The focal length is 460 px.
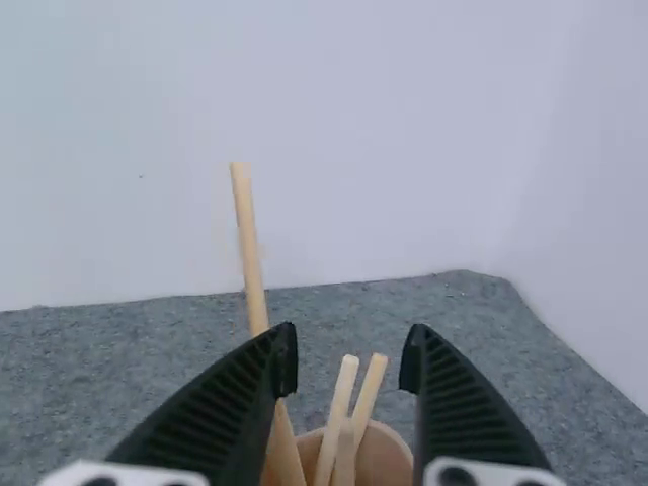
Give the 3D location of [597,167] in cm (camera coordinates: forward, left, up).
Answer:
(44.3, -25.5, 7.4)

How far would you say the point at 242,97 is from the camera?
378 millimetres

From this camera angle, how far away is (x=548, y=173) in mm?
495

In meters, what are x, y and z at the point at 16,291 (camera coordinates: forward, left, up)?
(0.395, 0.274, -0.041)

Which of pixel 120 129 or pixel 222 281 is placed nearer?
pixel 120 129

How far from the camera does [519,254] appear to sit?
546 millimetres

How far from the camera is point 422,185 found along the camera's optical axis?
0.492m

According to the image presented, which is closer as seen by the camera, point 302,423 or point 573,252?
point 302,423

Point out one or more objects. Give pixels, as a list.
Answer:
- paper cup (390,446)

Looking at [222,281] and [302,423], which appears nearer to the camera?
[302,423]

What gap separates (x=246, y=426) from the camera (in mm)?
88

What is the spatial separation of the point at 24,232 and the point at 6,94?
11.3 centimetres

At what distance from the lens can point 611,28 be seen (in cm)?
41.2

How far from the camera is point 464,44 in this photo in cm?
41.7

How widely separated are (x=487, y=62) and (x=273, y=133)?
21.5 cm

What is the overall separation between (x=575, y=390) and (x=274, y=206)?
1.062 ft

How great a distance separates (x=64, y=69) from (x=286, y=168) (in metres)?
0.186

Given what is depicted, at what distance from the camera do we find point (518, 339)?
0.461 meters
